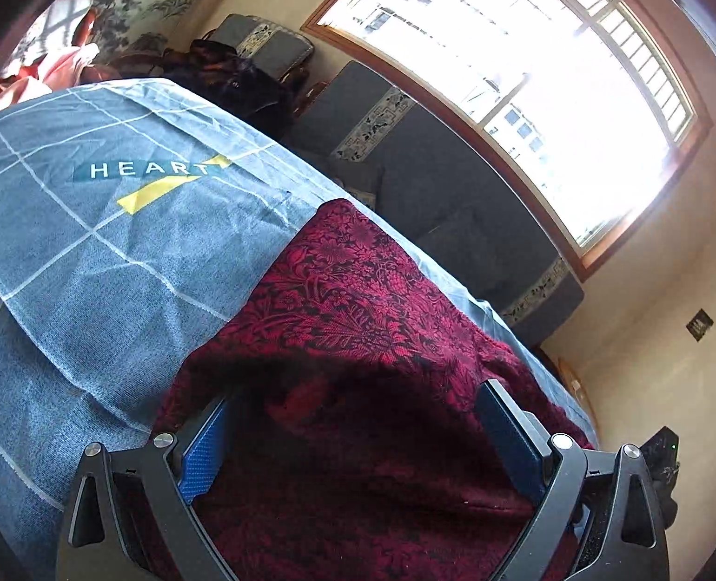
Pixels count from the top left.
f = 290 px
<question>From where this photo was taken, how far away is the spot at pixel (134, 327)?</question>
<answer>Approximately 10.3 centimeters.</answer>
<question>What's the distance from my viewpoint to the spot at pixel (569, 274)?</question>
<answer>Approximately 111.5 centimeters.</answer>
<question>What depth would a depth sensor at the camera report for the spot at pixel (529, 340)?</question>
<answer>Approximately 126.5 centimeters.</answer>
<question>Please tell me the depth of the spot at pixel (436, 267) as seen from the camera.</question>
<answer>Approximately 41.6 centimeters.</answer>
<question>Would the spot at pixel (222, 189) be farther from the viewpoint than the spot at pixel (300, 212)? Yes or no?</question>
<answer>No.</answer>
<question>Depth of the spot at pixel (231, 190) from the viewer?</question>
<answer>Approximately 22.3 centimeters.</answer>
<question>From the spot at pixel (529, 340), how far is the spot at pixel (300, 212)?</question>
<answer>Approximately 140.6 centimeters.</answer>
